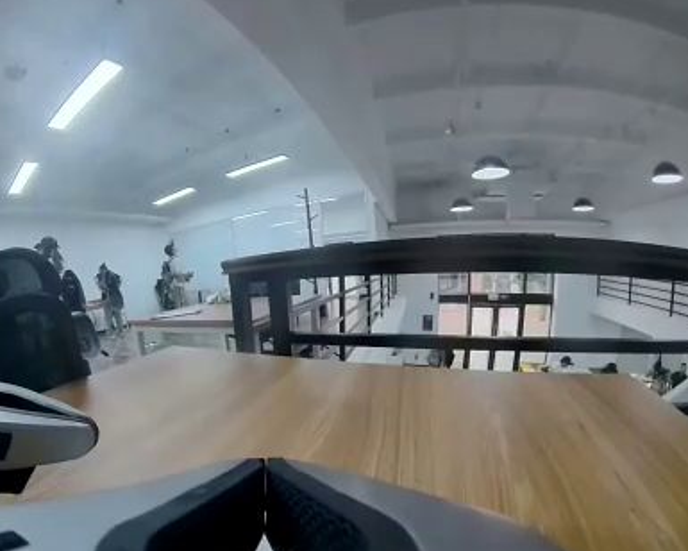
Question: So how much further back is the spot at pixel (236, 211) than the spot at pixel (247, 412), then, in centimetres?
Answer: 580

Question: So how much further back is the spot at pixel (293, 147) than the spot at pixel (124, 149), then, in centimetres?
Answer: 163

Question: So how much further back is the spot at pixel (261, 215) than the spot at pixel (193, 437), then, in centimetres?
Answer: 580

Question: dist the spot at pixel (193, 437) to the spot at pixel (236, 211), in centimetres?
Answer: 656

